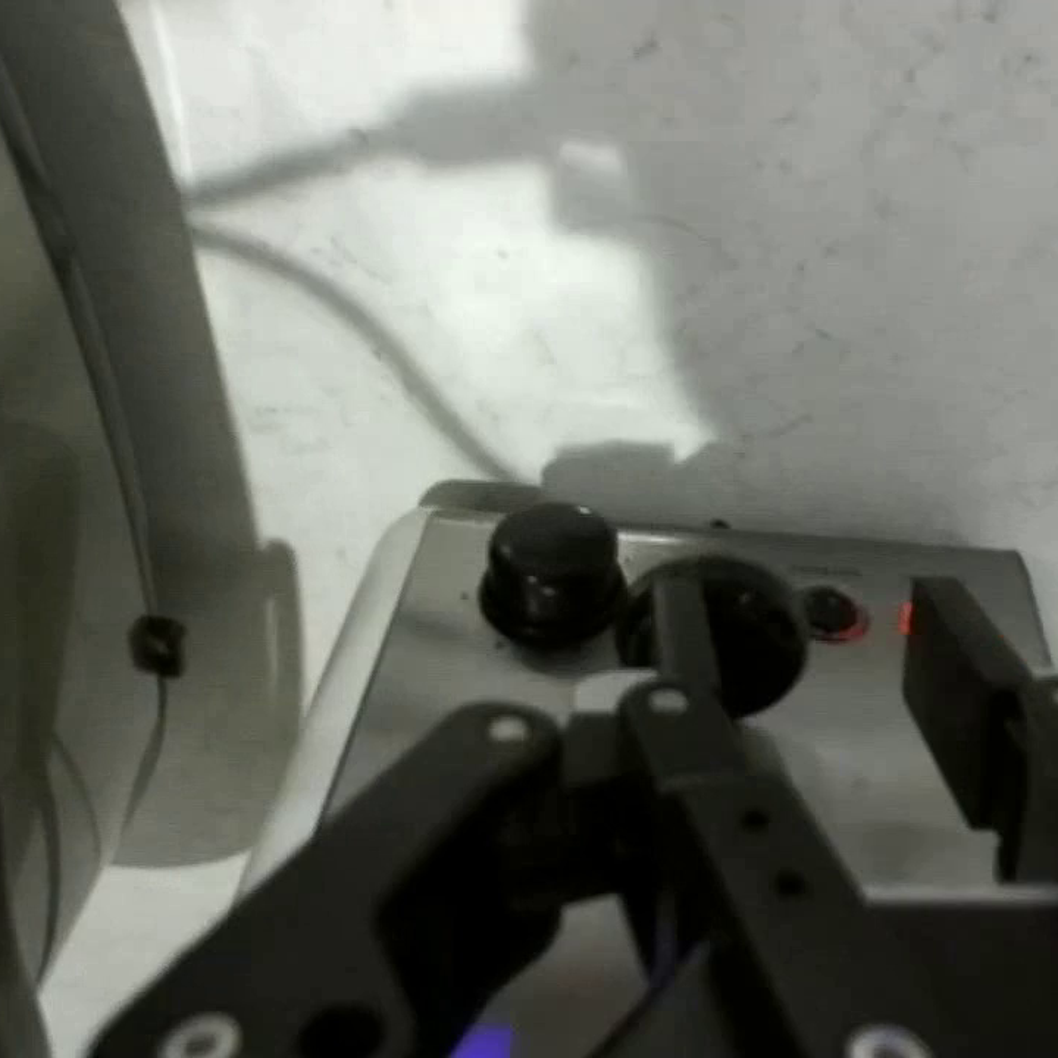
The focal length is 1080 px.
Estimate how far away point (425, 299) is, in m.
0.230
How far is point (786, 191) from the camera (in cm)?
20.6
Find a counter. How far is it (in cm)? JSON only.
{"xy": [913, 310], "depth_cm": 22.1}
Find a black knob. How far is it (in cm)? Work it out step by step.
Location: (553, 572)
Opposite edges: (551, 501), (551, 653)
Apparent size = 653 - 501 = 152 px
True size: about 3.0 cm
Depth = focal length * true size / apparent size = 1080 * 3.0 / 152 = 21.3 cm
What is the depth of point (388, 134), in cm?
20.6
